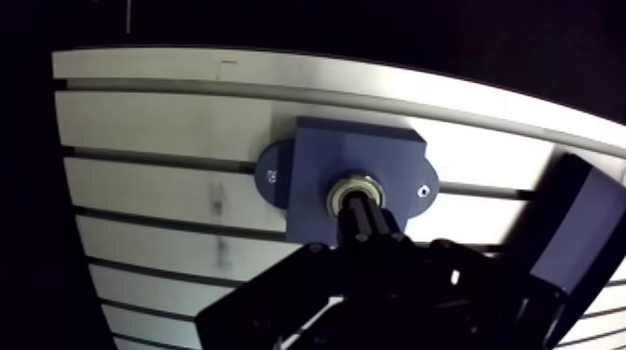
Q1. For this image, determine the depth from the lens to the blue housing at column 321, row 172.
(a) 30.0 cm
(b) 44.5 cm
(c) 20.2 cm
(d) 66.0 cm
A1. (c) 20.2 cm

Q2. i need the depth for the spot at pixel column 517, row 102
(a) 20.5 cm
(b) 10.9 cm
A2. (a) 20.5 cm

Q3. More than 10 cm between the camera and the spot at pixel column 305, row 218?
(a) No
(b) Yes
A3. (b) Yes

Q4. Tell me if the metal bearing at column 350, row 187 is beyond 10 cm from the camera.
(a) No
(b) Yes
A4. (b) Yes

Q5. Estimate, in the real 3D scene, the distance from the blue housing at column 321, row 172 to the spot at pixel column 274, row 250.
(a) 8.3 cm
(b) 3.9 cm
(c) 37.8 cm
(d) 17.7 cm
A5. (a) 8.3 cm

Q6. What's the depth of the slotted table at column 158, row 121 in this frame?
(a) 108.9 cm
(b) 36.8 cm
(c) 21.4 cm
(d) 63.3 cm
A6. (c) 21.4 cm

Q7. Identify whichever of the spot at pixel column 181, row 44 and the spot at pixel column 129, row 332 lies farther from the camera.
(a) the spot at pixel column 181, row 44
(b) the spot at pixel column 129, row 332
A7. (b) the spot at pixel column 129, row 332

